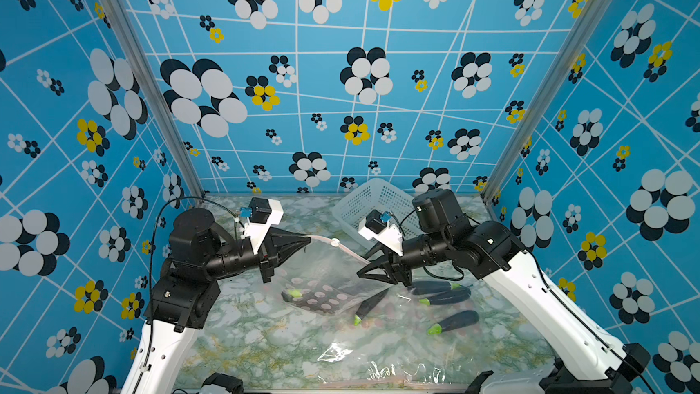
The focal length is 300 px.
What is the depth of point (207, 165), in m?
1.163
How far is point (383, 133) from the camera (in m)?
1.066
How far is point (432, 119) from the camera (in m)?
1.015
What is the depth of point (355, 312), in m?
0.903
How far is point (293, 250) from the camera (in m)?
0.551
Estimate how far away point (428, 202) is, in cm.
50.6
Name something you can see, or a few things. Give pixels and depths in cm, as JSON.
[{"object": "clear pink-dotted zip bag", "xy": [456, 332], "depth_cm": 86.9}, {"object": "eggplant with green stem", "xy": [466, 317], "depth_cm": 88.9}, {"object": "dark purple eggplant", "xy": [455, 297], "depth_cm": 91.0}]
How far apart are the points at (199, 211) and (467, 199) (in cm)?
107.4
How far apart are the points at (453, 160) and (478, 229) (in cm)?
72.5
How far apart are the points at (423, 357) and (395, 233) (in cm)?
47.8
